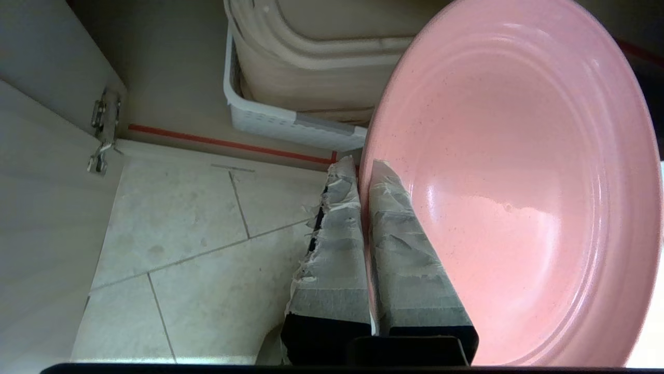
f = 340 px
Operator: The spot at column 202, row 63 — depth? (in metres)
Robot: 0.567 m.
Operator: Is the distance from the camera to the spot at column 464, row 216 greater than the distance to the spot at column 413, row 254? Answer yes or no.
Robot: Yes.
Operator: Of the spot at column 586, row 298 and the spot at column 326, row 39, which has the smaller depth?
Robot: The spot at column 586, row 298.
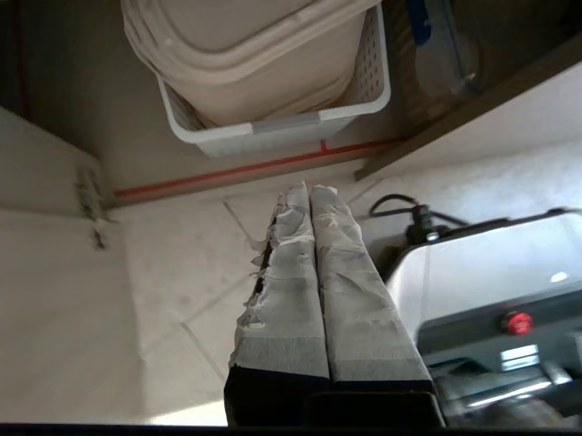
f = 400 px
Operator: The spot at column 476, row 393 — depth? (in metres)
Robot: 0.493 m.
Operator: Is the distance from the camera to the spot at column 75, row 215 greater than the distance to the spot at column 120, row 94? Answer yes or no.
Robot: No.
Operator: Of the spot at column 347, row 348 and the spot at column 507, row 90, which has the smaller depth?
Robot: The spot at column 347, row 348.
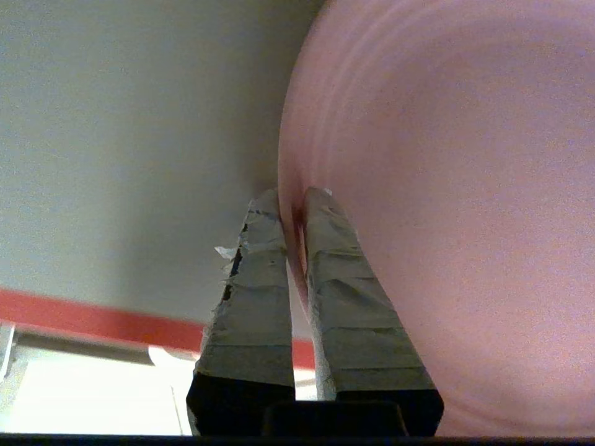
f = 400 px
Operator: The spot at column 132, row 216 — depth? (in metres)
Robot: 0.109 m.
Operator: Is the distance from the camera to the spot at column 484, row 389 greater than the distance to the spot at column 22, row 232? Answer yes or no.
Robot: Yes.
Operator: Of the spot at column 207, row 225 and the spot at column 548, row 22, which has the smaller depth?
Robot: The spot at column 207, row 225.
